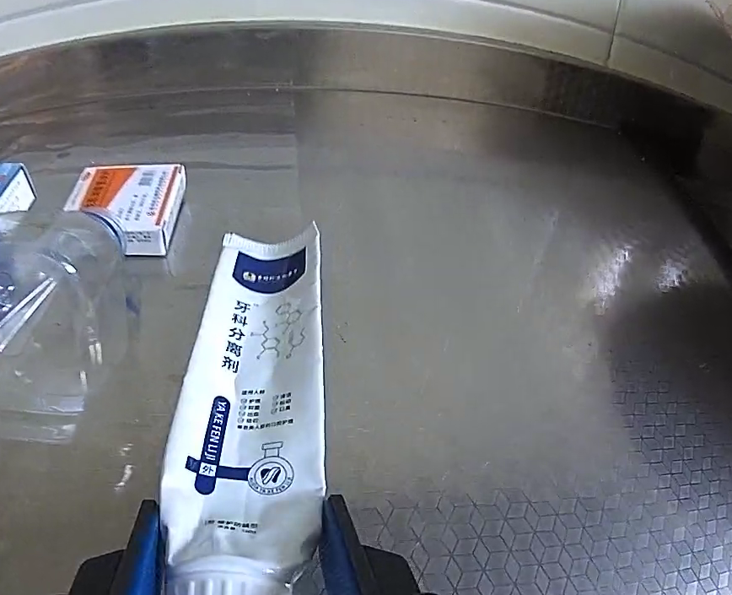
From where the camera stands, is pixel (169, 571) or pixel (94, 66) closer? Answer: pixel (169, 571)
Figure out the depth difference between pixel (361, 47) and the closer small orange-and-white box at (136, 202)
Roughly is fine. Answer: about 14 cm
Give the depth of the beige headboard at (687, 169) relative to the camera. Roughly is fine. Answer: no beige headboard in view
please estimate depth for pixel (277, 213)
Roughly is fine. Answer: about 24 cm
